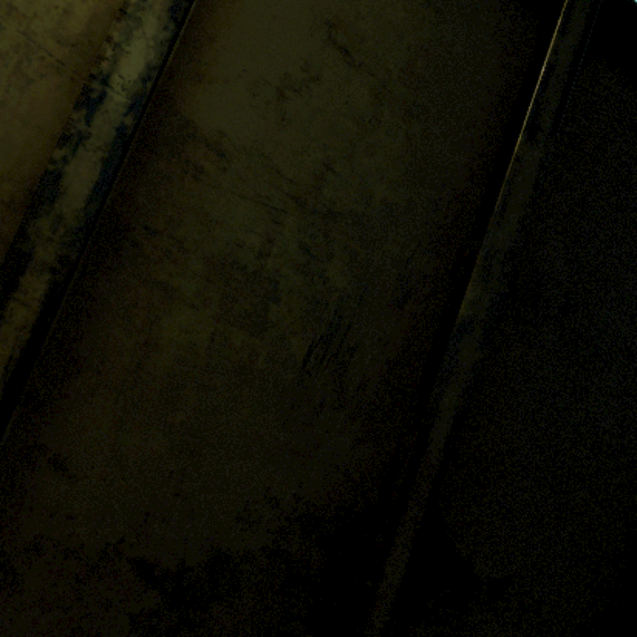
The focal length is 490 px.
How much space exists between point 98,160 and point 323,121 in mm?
637

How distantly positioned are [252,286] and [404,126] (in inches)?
26.9

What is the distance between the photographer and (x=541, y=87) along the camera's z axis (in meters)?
1.61

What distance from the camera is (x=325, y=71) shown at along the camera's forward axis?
1418 mm

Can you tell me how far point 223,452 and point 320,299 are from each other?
0.50 metres

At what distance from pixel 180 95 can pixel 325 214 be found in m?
0.50

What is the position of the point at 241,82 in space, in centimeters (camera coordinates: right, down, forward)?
(-21, -64, 133)

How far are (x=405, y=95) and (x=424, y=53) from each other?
151 millimetres

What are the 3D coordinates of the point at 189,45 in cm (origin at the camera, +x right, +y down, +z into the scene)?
(-34, -72, 127)

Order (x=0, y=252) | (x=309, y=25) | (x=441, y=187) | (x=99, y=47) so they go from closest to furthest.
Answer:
(x=0, y=252)
(x=99, y=47)
(x=309, y=25)
(x=441, y=187)

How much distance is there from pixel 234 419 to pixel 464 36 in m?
1.38

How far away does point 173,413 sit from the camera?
4.15 feet

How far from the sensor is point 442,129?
5.14ft

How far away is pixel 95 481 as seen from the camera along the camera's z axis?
119cm

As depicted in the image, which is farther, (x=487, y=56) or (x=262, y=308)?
(x=487, y=56)

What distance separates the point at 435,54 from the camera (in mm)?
1556

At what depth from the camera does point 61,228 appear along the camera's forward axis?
1091 millimetres

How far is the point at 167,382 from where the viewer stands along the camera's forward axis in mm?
1259

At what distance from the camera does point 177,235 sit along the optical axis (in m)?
1.27

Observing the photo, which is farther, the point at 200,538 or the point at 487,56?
the point at 487,56

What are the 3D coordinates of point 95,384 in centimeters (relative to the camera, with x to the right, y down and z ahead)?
(-56, 16, 119)

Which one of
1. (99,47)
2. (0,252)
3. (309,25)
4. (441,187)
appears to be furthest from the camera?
(441,187)
